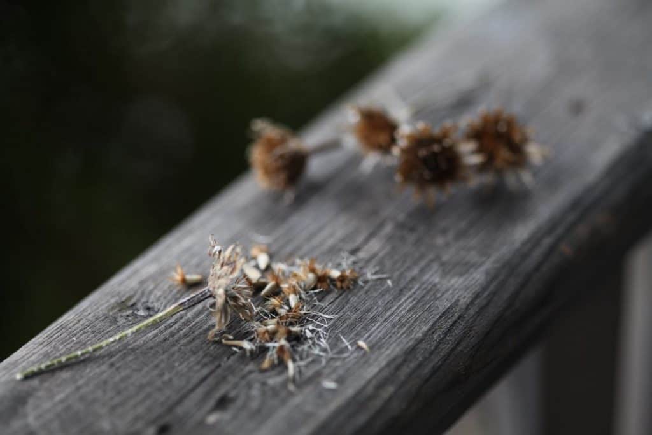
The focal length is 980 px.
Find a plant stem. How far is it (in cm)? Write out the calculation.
Position in the image: (119, 335)
Endpoints: (20, 379), (211, 295)
Size in pixels = √((211 − 20)² + (379 − 295)²) = 209 px
Actual size ≈ 5.1 cm
Distance from the camera = focal length × actual size ÷ size in pixels = 980 × 5.1 ÷ 209 = 23.9 cm
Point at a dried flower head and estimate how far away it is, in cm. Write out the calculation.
Position in the image: (228, 285)
Endpoints: (226, 248), (227, 323)
Size in pixels = √((227 − 226)² + (323 − 248)²) = 75 px
Actual size ≈ 1.9 cm
Distance from the camera = focal length × actual size ÷ size in pixels = 980 × 1.9 ÷ 75 = 24.8 cm
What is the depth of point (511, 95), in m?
0.353
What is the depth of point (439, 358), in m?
0.236
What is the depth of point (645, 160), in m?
0.314
